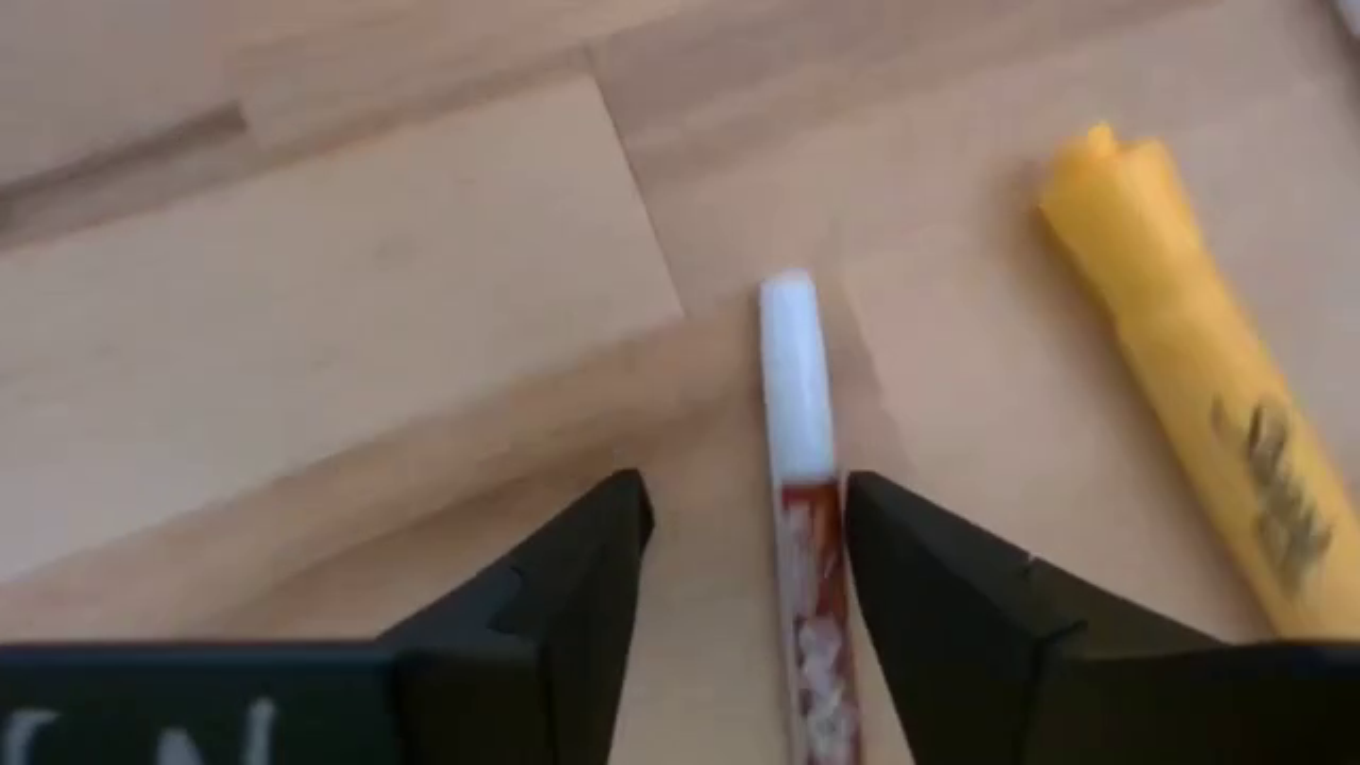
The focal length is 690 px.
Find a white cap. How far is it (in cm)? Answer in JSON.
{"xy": [800, 428], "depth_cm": 9.8}
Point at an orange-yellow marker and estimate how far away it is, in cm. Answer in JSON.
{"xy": [1116, 209], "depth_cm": 10.2}
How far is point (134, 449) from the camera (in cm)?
9.7
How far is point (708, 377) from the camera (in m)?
0.105
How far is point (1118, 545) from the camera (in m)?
0.114
